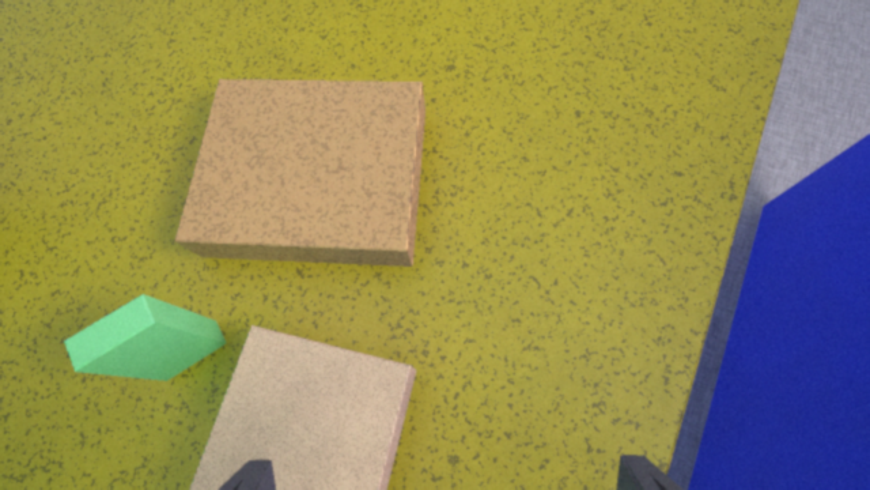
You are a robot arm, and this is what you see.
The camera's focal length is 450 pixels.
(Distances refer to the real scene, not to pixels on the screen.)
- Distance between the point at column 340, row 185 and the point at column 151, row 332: 10.9 centimeters
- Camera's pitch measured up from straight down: 20 deg
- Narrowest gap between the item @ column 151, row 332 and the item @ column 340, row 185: 3.5 centimeters
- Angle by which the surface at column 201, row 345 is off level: 90 deg
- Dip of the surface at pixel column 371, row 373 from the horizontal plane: 0 deg
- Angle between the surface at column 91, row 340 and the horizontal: 0 deg
